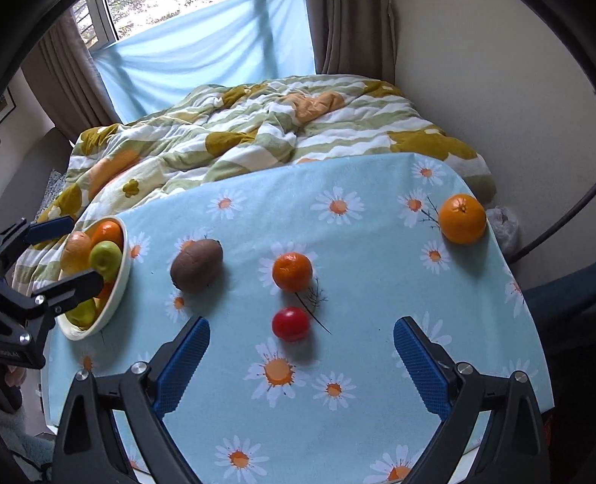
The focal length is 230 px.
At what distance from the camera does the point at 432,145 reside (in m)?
0.44

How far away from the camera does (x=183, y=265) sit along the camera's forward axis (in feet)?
0.70

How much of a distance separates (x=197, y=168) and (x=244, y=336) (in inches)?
23.97

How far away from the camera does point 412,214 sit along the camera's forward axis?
257 millimetres

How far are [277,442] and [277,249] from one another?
0.20 meters

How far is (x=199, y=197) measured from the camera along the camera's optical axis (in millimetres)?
312

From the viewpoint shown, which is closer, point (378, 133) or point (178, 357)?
point (178, 357)

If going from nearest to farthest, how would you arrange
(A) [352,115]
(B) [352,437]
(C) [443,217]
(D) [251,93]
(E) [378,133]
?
(B) [352,437] → (C) [443,217] → (E) [378,133] → (A) [352,115] → (D) [251,93]

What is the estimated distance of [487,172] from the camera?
0.39 m

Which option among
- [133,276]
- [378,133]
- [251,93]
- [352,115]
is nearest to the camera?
[133,276]

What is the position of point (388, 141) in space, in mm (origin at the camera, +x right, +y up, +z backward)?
(234, 264, -529)

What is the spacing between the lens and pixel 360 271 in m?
0.23

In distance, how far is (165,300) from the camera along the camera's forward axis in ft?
0.76

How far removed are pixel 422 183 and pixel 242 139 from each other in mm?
528

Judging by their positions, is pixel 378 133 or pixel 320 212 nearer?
pixel 320 212

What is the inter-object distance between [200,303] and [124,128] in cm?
98.6

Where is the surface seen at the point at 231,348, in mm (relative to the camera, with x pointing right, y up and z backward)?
(-64, -101, -199)

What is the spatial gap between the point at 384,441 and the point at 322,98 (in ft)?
3.08

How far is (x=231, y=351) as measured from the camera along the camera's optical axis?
19.7 centimetres

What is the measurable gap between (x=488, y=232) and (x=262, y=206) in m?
0.27

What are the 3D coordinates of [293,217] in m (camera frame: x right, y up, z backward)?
(-0.005, 0.029, -0.272)

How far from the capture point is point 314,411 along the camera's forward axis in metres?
0.16

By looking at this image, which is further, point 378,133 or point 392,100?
point 392,100
